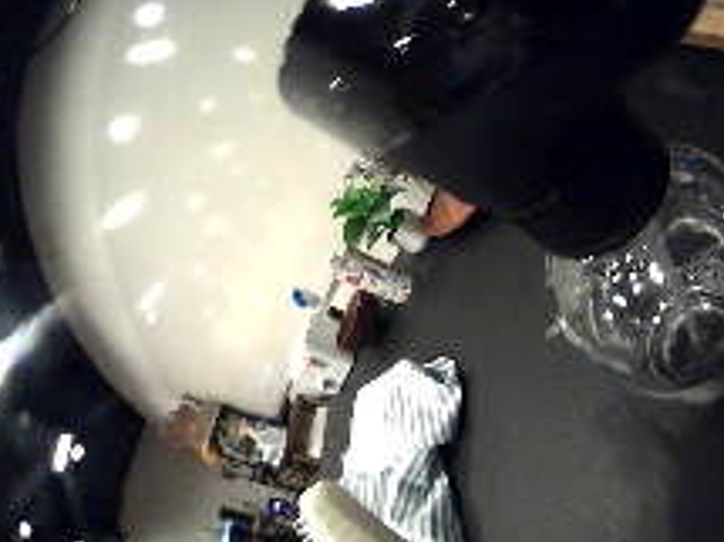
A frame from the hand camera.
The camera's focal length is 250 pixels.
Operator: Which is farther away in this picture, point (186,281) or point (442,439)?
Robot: point (186,281)
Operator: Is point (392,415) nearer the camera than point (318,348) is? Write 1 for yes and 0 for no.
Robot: 1
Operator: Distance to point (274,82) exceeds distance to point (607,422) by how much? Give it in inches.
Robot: 21.7 in
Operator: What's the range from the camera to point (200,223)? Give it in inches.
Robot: 37.8 in
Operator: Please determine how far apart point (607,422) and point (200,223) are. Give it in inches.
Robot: 48.3 in
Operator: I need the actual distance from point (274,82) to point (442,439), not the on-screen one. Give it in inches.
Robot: 36.7 in
